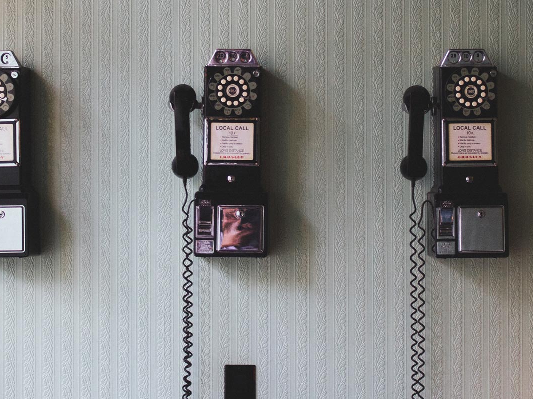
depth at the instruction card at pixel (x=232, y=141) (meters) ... 1.57
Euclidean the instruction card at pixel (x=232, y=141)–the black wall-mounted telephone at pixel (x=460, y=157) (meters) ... 0.51
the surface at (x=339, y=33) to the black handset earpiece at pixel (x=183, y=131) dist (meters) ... 0.44
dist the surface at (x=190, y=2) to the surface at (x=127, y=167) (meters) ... 0.41
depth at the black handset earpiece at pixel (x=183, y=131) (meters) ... 1.53
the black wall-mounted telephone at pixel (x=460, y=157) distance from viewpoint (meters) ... 1.56
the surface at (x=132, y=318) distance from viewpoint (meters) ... 1.63
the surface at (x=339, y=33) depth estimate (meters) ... 1.61
